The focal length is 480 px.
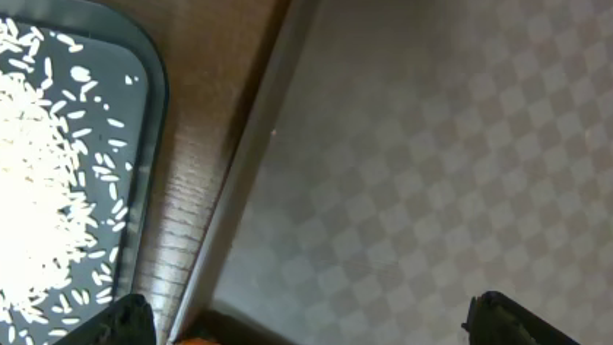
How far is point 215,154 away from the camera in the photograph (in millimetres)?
198

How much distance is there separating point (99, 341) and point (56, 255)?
0.133 m

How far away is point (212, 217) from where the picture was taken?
202 millimetres

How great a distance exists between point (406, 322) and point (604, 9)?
0.181m

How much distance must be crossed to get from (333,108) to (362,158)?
0.026 m

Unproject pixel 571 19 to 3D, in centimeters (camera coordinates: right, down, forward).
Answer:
(12.8, -7.3, 22.3)

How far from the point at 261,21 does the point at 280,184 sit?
6.9 cm

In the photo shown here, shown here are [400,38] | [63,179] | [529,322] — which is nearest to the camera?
[529,322]

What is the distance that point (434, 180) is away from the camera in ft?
0.727

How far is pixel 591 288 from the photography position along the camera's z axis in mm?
254

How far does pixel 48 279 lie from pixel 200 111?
0.296 feet

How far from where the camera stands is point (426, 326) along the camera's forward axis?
235 millimetres

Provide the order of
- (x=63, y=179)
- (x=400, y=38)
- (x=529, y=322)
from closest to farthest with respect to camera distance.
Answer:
1. (x=529, y=322)
2. (x=63, y=179)
3. (x=400, y=38)

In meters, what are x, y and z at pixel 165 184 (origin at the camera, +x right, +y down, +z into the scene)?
(-0.058, 0.005, 0.196)

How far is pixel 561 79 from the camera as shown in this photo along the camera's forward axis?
8.94 inches

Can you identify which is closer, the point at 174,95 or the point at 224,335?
the point at 174,95

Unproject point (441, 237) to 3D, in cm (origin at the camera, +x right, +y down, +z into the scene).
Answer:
(6.4, 3.1, 22.8)

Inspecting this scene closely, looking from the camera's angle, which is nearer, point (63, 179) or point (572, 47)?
point (63, 179)

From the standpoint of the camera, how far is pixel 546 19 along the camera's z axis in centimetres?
22.0

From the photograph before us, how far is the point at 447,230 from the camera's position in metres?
0.228

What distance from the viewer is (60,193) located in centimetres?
18.5

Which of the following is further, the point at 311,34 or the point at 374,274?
the point at 374,274

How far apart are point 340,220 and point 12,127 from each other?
0.137 m
